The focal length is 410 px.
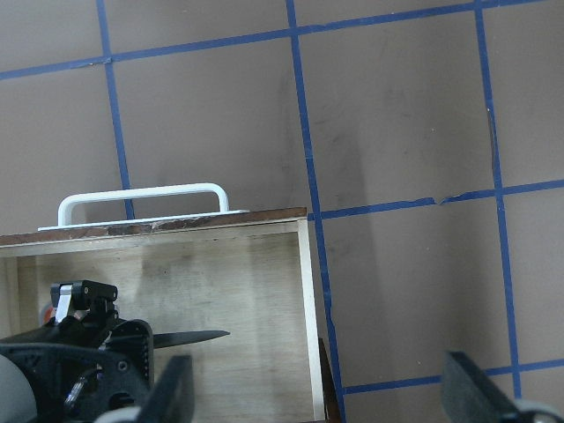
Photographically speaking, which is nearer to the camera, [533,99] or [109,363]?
[109,363]

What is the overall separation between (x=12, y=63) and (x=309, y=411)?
56.7cm

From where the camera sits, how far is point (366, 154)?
534mm

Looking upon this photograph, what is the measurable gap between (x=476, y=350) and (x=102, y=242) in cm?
48.5

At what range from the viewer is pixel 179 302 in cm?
43.1

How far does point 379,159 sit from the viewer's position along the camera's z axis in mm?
534

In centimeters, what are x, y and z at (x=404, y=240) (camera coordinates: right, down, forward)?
(15.6, 4.1, 54.0)

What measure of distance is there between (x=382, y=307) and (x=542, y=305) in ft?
0.699

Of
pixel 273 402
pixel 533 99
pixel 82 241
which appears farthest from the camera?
pixel 533 99

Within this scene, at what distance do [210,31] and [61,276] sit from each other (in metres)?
0.347

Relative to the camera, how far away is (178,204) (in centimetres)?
54.2

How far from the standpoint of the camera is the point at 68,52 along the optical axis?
53.2 cm

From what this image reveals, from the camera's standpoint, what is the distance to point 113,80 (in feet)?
1.750

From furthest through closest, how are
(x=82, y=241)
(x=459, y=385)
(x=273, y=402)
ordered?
(x=273, y=402)
(x=82, y=241)
(x=459, y=385)

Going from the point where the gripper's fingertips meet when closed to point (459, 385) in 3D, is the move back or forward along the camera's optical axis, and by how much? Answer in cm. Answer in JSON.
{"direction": "back", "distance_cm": 2.9}

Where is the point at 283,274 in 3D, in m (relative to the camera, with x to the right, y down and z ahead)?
(-0.004, 0.069, 0.427)

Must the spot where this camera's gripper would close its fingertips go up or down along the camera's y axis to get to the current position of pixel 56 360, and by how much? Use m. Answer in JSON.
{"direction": "down", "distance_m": 0.031}

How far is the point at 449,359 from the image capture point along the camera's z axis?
13.9 centimetres

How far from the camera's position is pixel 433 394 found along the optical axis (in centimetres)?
55.0

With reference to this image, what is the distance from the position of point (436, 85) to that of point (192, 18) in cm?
32.8

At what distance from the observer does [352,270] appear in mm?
543

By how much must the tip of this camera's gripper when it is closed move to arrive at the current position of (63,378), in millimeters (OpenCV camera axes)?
(-146, 42, 85)

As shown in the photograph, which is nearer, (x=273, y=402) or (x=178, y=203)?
(x=273, y=402)

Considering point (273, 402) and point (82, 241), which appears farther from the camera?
point (273, 402)

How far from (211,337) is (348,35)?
0.404 meters

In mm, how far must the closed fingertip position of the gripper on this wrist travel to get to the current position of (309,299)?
232

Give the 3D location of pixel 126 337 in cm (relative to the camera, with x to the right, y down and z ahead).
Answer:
(-10.6, 8.6, 27.0)
